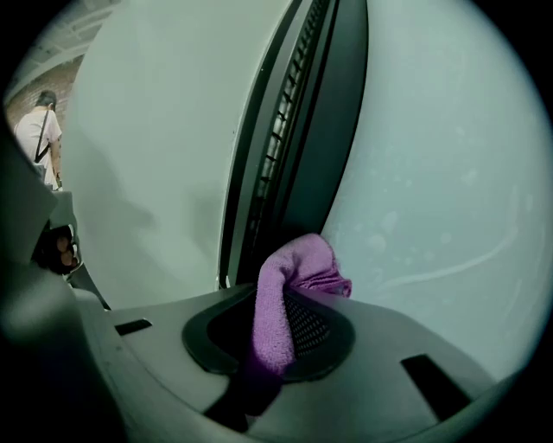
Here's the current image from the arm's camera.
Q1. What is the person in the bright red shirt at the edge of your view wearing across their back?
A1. The person's shirt is pale, not bright red, and there is a dark strap across their back.

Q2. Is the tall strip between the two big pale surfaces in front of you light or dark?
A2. Mostly dark.

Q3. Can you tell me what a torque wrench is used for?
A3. It is used to tighten bolts or nuts to a set torque.

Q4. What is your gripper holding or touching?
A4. My gripper appears to be touching a purple cloth.

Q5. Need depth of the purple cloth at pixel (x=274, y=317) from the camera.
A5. 8.1 centimeters

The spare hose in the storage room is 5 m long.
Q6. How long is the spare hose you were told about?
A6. 5 m

